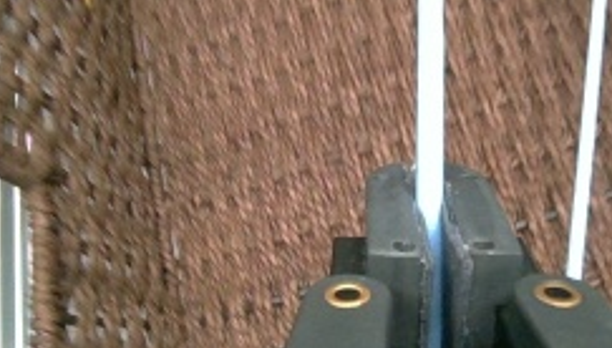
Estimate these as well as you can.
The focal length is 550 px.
**Question:** Hey, which is nearer the camera, the spot at pixel [610, 139] or the spot at pixel [399, 44]?
**Answer:** the spot at pixel [610, 139]

**Question:** Find the basket and give the pixel. Write "N/A" for anything that's not in the picture.
**Answer:** [283, 142]

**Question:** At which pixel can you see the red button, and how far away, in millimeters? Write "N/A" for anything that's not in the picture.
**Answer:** N/A

